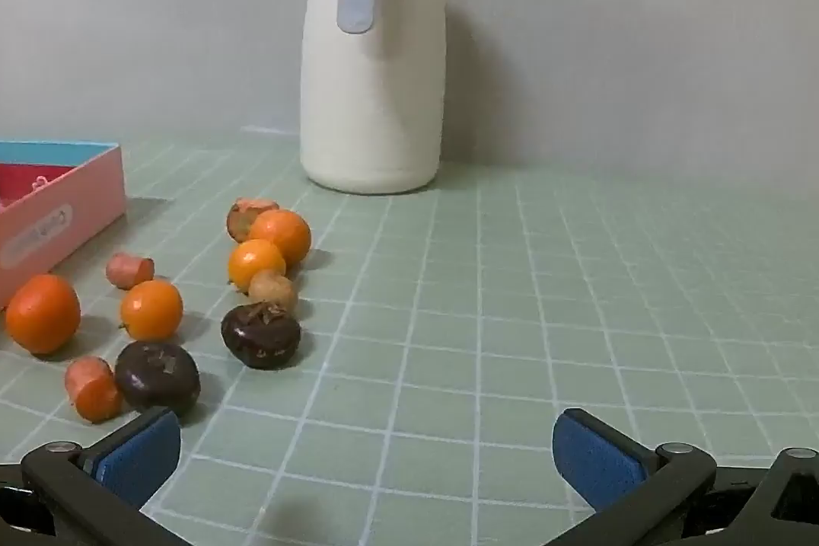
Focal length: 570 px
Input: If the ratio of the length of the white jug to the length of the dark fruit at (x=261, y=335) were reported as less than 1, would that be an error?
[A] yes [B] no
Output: [A] yes
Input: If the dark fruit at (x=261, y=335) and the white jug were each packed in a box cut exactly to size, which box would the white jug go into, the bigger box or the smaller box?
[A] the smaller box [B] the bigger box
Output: [B] the bigger box
